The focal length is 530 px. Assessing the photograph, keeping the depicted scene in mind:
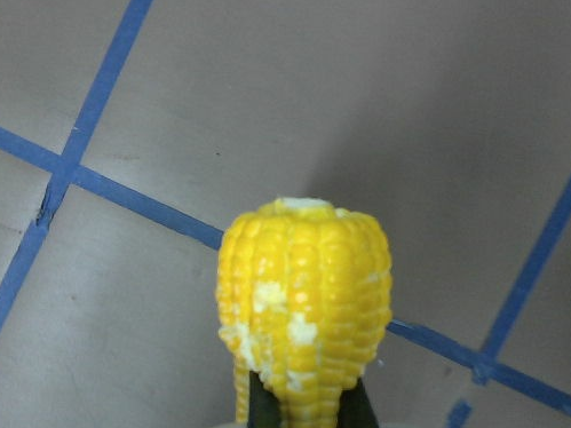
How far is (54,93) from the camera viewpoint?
0.843ft

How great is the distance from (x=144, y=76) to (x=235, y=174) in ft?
0.216

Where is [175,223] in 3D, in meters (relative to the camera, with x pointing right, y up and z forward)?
(-0.055, -0.005, 0.265)

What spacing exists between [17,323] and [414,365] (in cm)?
20.5

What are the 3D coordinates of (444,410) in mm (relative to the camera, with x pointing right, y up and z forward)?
(83, -103, 282)

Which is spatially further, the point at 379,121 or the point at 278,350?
the point at 379,121

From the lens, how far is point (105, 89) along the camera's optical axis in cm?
25.9

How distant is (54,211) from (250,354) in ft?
0.554

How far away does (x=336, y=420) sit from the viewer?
135 mm

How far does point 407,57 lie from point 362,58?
0.075 ft

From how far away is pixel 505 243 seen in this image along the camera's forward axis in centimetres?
27.7

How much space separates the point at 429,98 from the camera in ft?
0.883

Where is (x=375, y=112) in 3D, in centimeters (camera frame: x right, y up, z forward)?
(4.5, 5.1, 26.8)

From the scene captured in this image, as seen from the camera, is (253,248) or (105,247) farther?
(105,247)

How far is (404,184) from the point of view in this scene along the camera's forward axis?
0.272 meters

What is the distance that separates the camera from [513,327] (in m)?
0.281

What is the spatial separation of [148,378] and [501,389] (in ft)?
0.604

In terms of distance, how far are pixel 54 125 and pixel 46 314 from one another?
95mm

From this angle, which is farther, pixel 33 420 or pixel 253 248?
pixel 33 420

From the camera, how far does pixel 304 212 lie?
0.146 metres

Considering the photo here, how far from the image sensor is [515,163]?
0.901 feet
